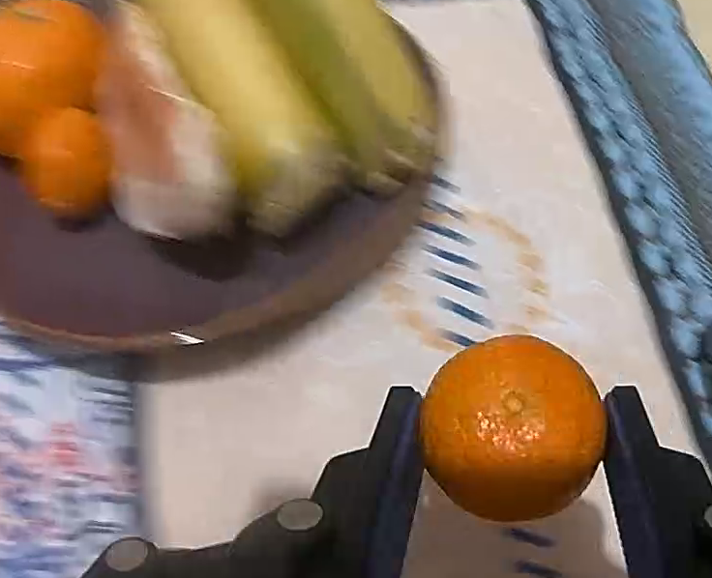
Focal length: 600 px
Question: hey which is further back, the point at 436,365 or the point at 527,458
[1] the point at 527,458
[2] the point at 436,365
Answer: [2]

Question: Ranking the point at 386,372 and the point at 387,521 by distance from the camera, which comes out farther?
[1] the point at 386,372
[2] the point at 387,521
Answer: [1]

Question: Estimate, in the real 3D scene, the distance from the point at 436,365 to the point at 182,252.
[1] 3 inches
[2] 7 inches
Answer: [1]

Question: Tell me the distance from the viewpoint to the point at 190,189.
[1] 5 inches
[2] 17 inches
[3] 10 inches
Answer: [1]

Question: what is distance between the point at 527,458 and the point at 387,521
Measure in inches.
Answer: 1 inch.

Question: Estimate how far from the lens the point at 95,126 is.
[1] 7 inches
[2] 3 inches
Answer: [1]

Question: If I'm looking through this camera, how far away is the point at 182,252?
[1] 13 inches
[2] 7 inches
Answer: [2]

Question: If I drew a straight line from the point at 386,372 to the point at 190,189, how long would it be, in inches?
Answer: 3 inches.

